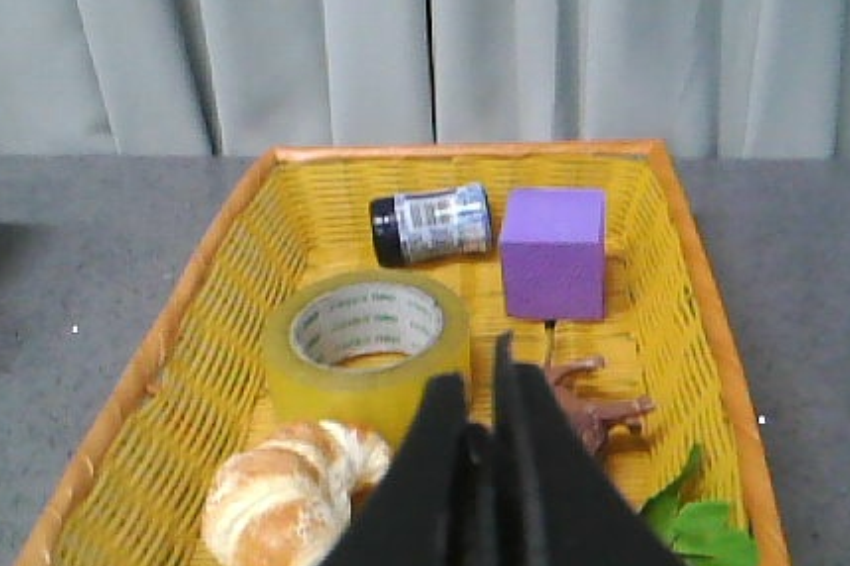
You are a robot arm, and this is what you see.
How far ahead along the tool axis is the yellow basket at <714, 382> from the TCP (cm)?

30.4

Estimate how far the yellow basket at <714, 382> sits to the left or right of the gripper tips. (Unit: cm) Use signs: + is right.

11.1

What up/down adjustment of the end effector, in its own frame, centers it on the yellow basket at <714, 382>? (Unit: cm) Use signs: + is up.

-18.3

